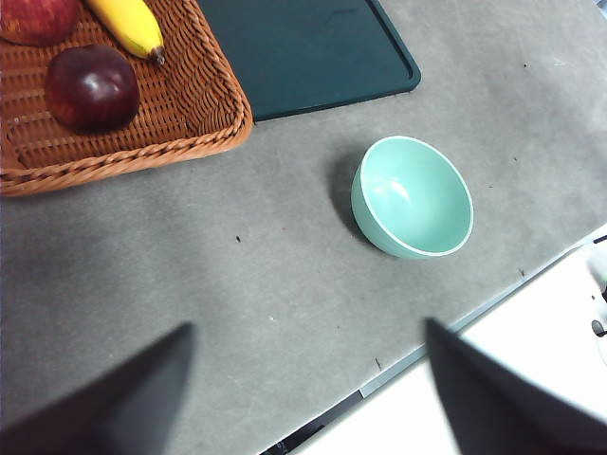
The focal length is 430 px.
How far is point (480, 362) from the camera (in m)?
0.094
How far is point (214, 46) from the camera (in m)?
0.348
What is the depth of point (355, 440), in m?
0.329
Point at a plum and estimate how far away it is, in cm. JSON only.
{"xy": [93, 86], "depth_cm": 28.7}
